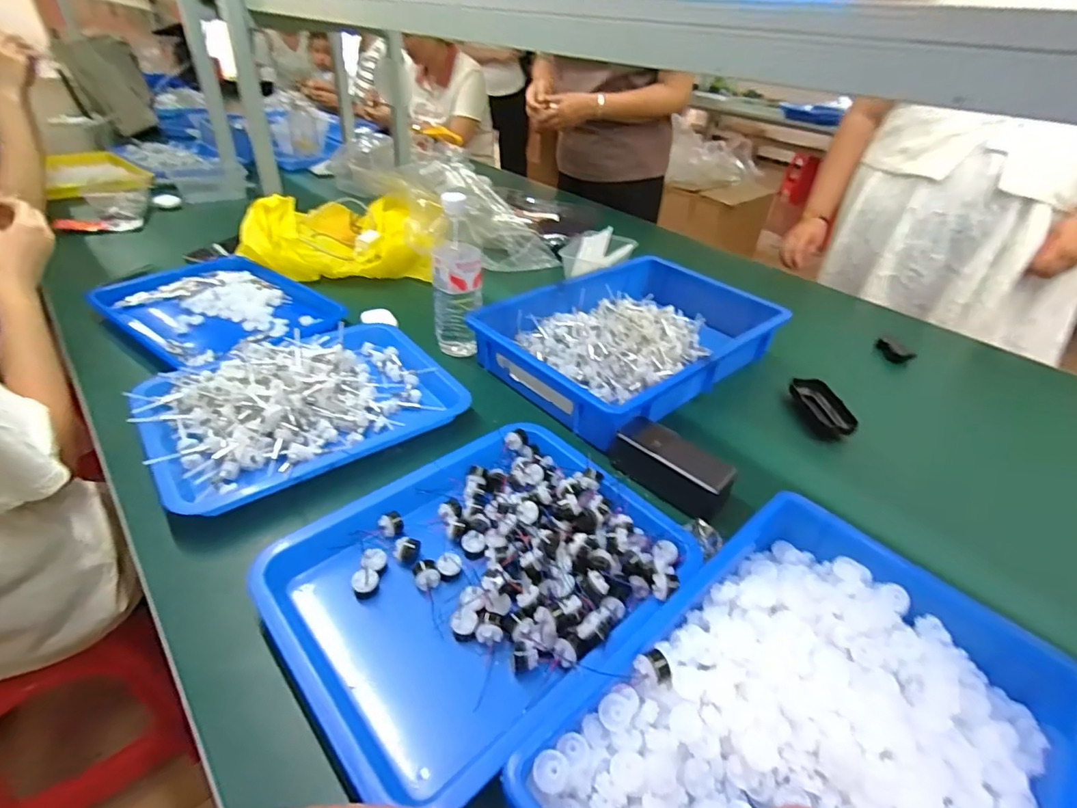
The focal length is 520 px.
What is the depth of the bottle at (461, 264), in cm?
73.5
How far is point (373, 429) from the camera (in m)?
0.598
